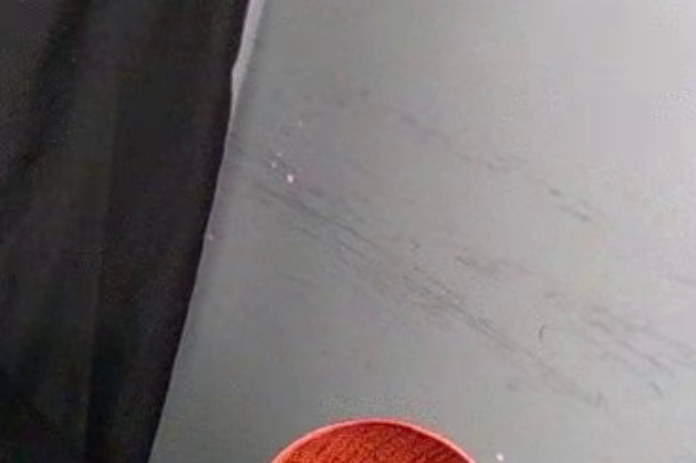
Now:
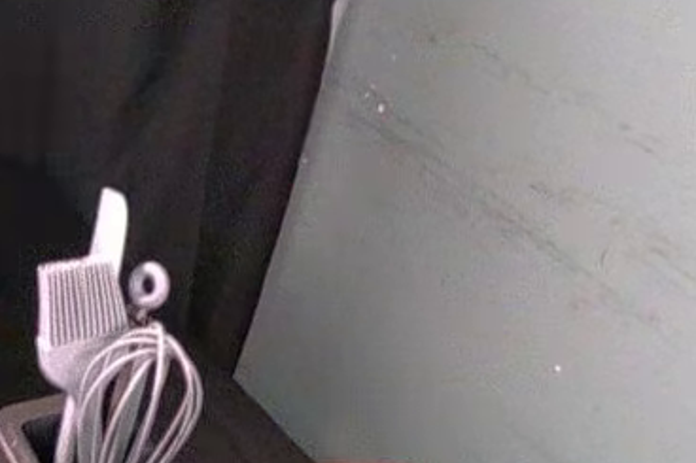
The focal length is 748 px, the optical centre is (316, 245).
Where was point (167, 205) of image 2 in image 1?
[57, 294]
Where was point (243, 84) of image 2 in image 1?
[136, 158]
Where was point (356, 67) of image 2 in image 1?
[261, 135]
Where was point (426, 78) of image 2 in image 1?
[337, 145]
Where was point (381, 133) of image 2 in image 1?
[291, 205]
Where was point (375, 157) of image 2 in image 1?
[286, 232]
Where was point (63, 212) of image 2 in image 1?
out of view
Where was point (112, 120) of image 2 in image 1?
out of view
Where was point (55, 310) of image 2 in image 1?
out of view
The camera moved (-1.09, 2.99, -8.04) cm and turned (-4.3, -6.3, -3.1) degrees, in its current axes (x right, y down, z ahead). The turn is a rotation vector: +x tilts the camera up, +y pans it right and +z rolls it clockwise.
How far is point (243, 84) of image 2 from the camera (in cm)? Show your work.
Match in image 1: (136, 158)
Lens distortion: small
With the camera's turn undone = (136, 158) rotated by (4.3, 6.3, 3.1) degrees = (226, 95)
Parallax in x = 226 - 243 = -17 px
Pixels from centre = 226 - 316 = -90 px
Depth = (focal length · move right - pixels from centre · move ahead) / parallax = (748 · (-1.09) - (-90) · (-8.04)) / (-17) = (-815.32 - 723.6) / (-17) = -1538.92 / (-17) = 90.5 cm
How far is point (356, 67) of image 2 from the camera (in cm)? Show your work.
Match in image 1: (261, 135)
Lens distortion: small
With the camera's turn undone = (261, 135) rotated by (4.3, 6.3, 3.1) degrees = (351, 76)
Parallax in y = 76 - 67 = 9 px, too small to triangulate
Estimated depth ≈ 88.6 cm
